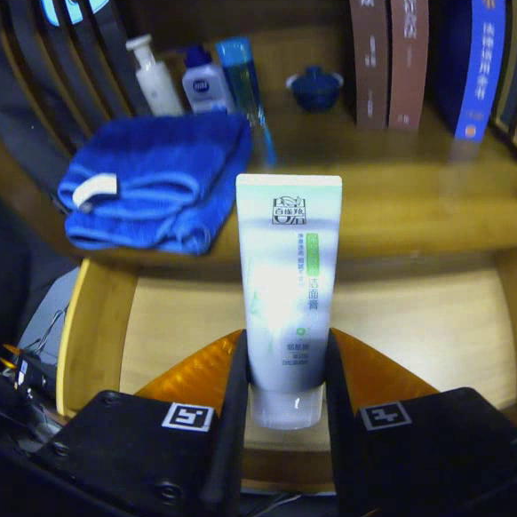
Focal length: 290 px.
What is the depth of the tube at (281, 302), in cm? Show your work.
Real span ≈ 3.6 cm
Edge pixels: (244, 302), (331, 302)
Span in pixels = 331 - 244 = 87 px
Depth = focal length * real span / span in pixels = 290 * 3.6 / 87 = 12.0 cm
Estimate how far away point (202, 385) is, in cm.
8.6
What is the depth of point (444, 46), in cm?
26.2
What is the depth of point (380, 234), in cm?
22.8
